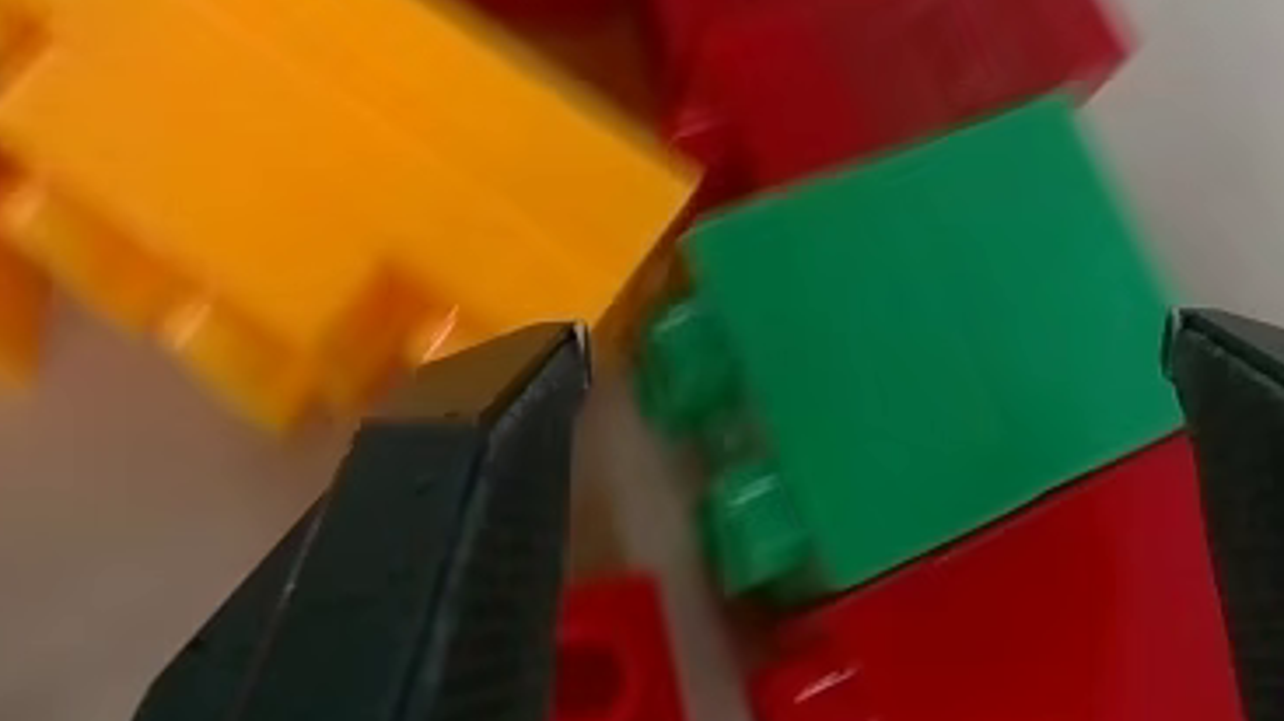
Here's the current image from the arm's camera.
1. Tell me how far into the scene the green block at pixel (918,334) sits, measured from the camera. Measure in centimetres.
Roughly 11.5 cm from the viewpoint.
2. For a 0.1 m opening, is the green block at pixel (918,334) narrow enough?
yes
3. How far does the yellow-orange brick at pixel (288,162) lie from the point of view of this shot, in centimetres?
It's roughly 10.6 cm from the lens.
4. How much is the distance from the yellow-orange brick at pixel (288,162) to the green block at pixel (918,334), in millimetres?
It comes to 52 mm.
